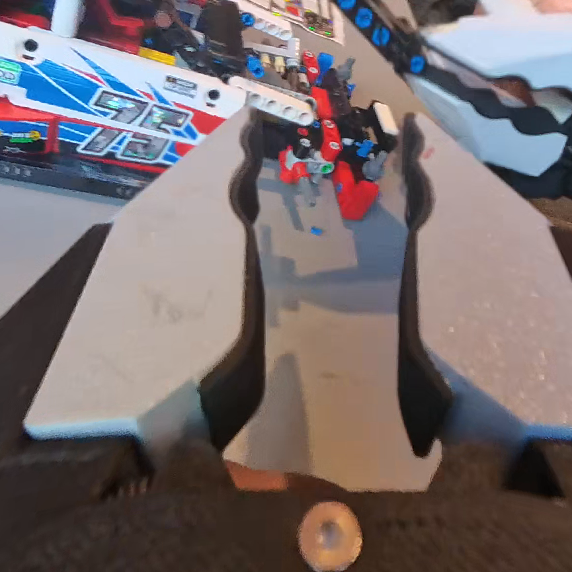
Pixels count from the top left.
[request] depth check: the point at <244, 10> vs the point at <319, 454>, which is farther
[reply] The point at <244, 10>, I'd say.
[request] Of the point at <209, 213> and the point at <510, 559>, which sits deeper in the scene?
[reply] My answer is the point at <209, 213>.
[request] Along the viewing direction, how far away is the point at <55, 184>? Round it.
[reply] I'd estimate 20 cm.
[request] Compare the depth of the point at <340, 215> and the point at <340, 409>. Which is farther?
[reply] My answer is the point at <340, 215>.
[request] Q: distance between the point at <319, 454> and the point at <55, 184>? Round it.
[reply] ~13 cm
